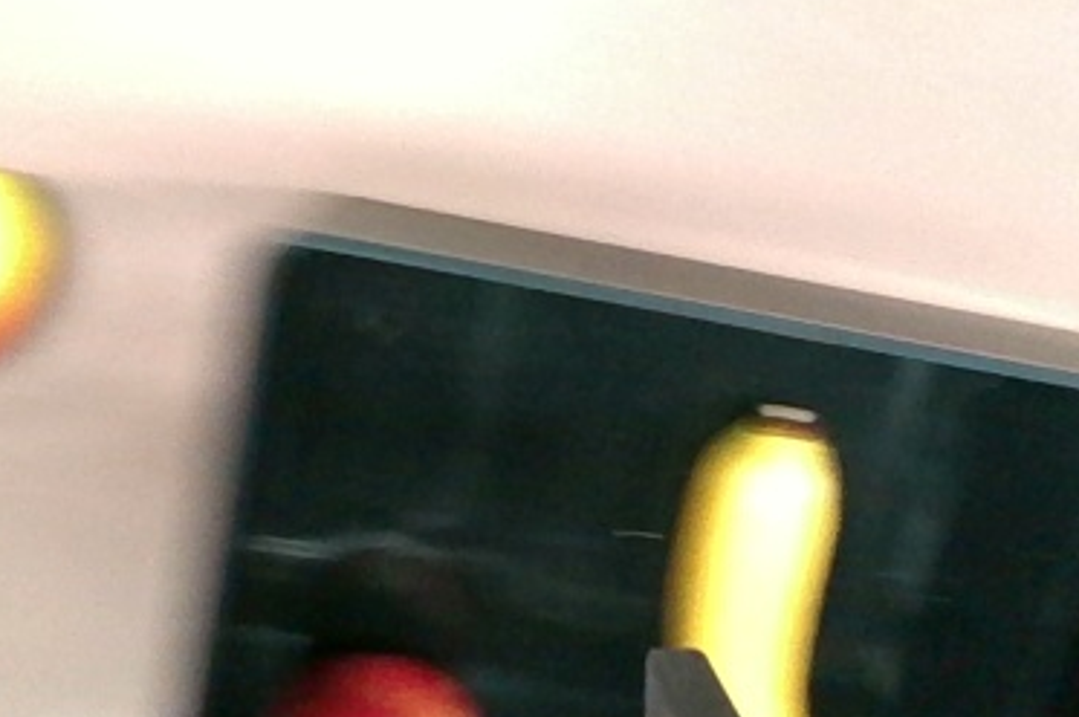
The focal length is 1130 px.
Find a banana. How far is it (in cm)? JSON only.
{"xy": [762, 510], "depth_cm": 38.0}
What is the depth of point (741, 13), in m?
0.359
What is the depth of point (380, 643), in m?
0.419
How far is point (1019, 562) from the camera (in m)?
0.407
